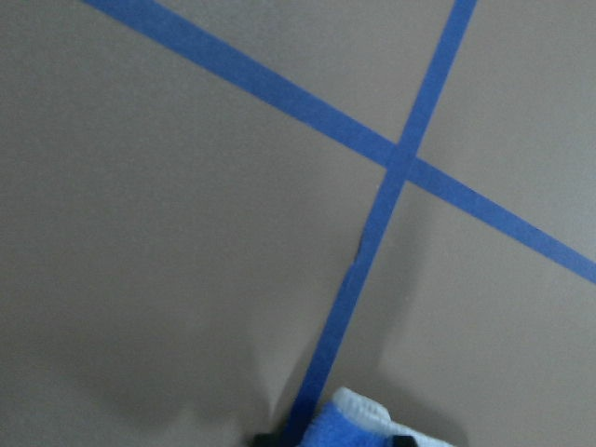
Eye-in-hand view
How far does the point at x=140, y=391 lie from the point of view of this shot? Roughly is fine. -> ~5 inches
How far into the scene is the point at x=298, y=119, counting from the camera? Roughly is fine. -> ~6 inches
does the point at x=496, y=128 sit closer to the lens than the point at x=137, y=348 does -> no
Of the point at x=130, y=15 and the point at x=432, y=40, which has the smaller depth? -> the point at x=130, y=15
Find the depth of the point at x=322, y=171. Roughly is fine. -> ~6 inches
How far is the point at x=322, y=171 to the point at x=130, y=15? Roughly is fine. -> ~3 inches
Using depth, how far is the point at x=140, y=391 from the point at x=298, y=119? Roughly is fine. -> ~4 inches
